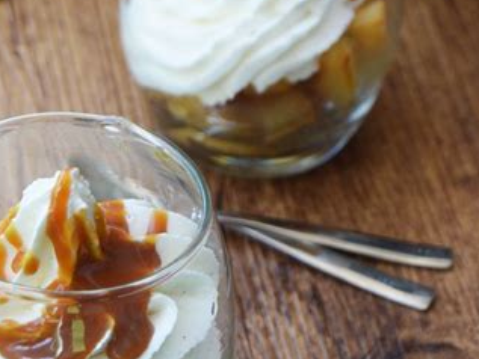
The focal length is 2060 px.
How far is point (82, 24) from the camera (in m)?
0.658
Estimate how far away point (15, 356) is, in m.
0.461
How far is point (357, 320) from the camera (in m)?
0.561
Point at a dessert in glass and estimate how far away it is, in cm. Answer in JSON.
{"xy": [64, 331], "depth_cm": 45.7}
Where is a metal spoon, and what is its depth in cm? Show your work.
Location: (305, 246)
Opposite edges: (70, 162), (432, 291)
Span in pixels = sqrt((432 - 70)**2 + (291 - 162)**2) = 384 px
Physical span ~ 10.8 cm
Depth = focal length * physical span / span in pixels = 2060 * 10.8 / 384 = 57.9 cm
